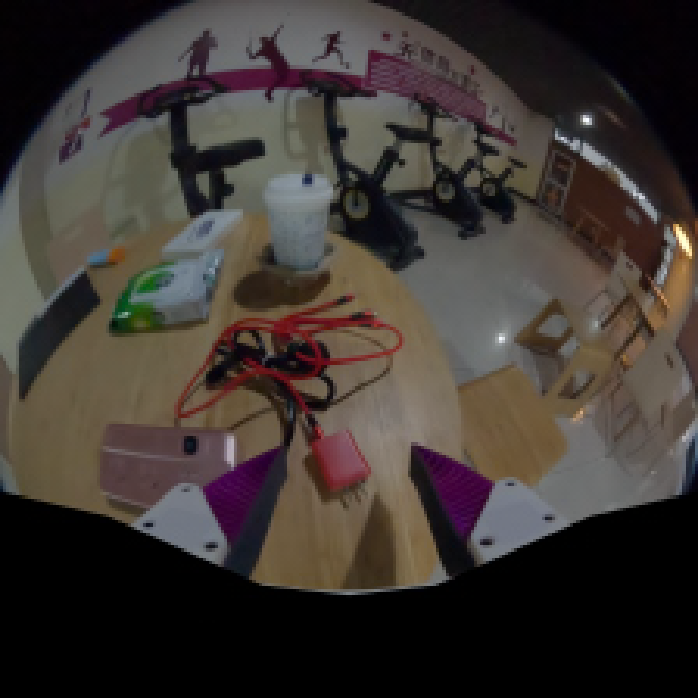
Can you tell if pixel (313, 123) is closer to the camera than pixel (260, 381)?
no
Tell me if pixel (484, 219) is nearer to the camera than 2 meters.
no
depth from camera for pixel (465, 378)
roughly 1.29 meters
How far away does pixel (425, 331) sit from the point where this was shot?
roughly 0.35 meters
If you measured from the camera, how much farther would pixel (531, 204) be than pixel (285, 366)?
roughly 4.73 meters
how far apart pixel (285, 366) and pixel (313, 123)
roughly 2.28 meters
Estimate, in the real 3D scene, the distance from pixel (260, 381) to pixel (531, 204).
roughly 7.63 meters
